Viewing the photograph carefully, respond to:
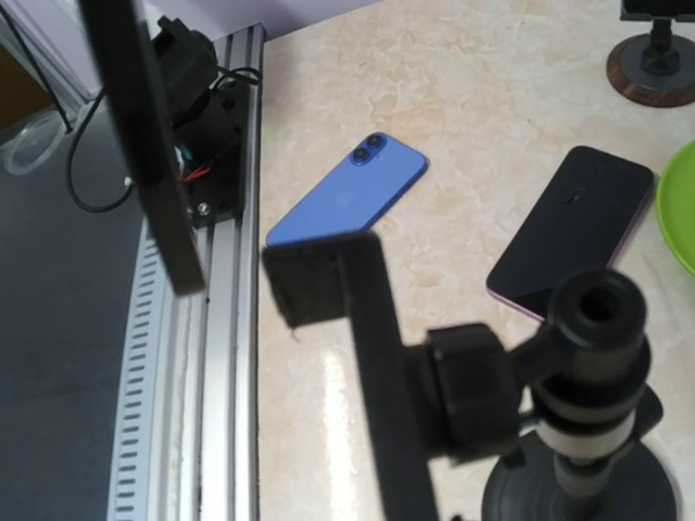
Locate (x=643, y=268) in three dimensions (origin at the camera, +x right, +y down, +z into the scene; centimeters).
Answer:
(20.8, 0.5, 35.5)

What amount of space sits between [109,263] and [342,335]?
11.02 inches

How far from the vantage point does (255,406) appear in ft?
1.347

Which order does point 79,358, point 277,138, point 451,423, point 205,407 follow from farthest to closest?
point 277,138 → point 79,358 → point 205,407 → point 451,423

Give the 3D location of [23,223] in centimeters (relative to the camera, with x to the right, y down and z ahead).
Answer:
(-40.6, -4.8, 64.7)

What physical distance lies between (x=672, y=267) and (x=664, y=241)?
0.071ft

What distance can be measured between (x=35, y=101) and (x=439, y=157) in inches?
59.48

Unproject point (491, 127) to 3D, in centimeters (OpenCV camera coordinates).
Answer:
(12.9, -11.6, 46.5)

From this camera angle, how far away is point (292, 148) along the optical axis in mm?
539

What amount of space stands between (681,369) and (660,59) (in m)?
0.270

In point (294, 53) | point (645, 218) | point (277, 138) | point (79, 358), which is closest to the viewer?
point (645, 218)

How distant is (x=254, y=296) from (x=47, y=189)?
390 mm

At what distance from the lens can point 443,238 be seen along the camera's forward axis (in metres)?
0.424

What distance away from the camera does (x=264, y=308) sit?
1.470ft

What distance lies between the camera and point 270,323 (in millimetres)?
439

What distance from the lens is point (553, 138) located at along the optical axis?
1.435 feet

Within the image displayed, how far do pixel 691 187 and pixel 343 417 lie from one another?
302 mm

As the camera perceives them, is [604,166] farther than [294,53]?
No

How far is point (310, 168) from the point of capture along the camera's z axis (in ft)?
1.692

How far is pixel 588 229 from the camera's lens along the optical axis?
1.234 ft

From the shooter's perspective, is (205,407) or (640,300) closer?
(640,300)

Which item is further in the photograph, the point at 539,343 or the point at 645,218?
the point at 645,218

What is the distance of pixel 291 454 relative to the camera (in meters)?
0.377
